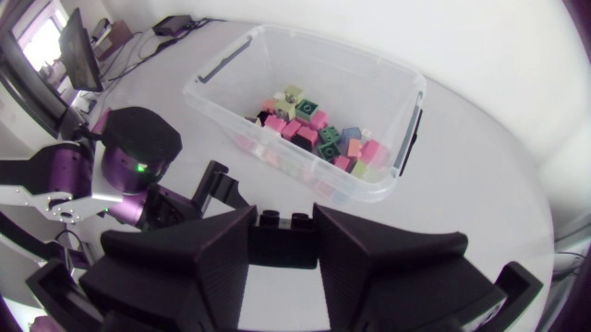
Q: Less than 100 mm from the camera: is that where the container at [222, 64] is?
A: Nope
Q: How far is the surface at [132, 19] from me, looking through this camera?
A: 1136 mm
Q: Guess how far the dark brick at [283, 244] is from the lens.
A: 94 mm
Q: Distance between the dark brick at [283, 244] and the surface at [303, 179] please
A: 265 mm
Q: What depth would a depth sensor at the camera report for the surface at [319, 201]?
A: 340 mm
Q: Nearer to camera: the surface at [303, 179], or the green indicator light at [139, 168]?
A: The green indicator light at [139, 168]
